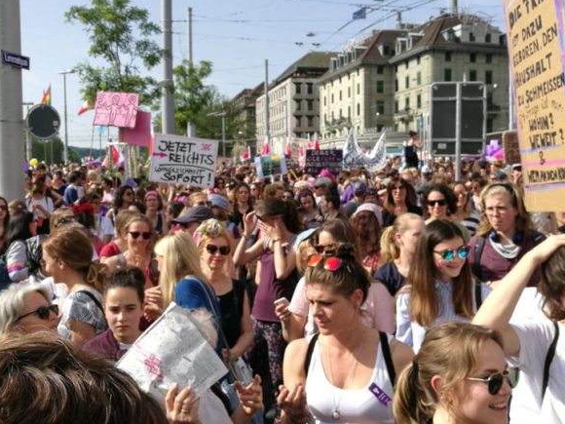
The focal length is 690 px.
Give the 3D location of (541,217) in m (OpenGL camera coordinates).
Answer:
(2.20, -0.05, -5.88)

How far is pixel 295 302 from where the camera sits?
4716mm

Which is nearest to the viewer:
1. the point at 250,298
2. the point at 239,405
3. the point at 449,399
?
the point at 449,399

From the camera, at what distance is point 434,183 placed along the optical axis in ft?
25.2

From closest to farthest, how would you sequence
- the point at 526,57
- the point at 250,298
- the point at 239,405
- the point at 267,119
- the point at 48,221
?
the point at 239,405 < the point at 526,57 < the point at 250,298 < the point at 48,221 < the point at 267,119

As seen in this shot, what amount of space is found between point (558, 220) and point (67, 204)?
33.4 ft

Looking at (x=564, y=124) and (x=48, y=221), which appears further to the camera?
(x=48, y=221)

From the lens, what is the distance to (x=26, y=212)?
24.2ft

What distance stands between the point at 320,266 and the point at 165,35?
13359 mm

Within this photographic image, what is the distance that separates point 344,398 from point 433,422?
2.25ft

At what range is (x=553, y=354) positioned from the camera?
2.77 metres

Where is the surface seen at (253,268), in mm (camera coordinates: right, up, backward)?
(-315, -617, -7515)

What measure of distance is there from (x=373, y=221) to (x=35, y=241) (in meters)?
3.16

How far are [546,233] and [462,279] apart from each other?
1259 mm

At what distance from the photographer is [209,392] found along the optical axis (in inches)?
114

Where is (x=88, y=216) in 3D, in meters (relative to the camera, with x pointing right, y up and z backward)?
(-2.43, -0.06, -8.55)

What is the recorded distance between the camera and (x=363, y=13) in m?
37.7

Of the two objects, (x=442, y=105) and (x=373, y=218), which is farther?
(x=442, y=105)

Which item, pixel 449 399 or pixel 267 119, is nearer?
pixel 449 399

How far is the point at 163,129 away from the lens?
16.5m

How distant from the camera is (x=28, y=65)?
388 inches

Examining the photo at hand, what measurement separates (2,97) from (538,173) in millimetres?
8004

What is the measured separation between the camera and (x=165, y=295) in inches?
177
